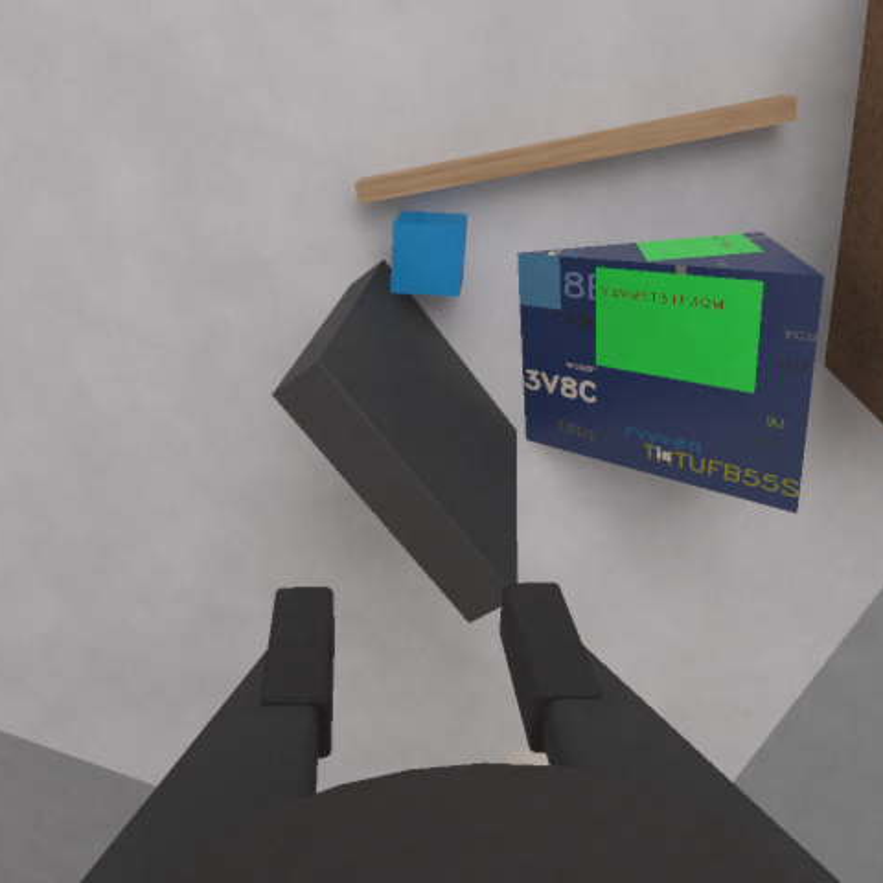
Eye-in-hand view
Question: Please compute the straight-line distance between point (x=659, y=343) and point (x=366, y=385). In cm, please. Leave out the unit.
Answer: 14.1

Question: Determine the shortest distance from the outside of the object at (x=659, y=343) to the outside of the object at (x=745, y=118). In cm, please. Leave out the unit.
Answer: 3.8

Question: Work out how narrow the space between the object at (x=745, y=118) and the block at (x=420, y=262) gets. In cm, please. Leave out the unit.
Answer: 0.9

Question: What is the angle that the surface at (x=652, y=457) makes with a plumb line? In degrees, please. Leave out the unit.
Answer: 53

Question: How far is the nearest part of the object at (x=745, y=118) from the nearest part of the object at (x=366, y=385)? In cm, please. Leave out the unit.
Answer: 3.0

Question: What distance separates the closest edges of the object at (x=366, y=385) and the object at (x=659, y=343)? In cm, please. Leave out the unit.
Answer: 0.5

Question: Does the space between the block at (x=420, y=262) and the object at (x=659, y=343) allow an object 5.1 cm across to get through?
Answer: No

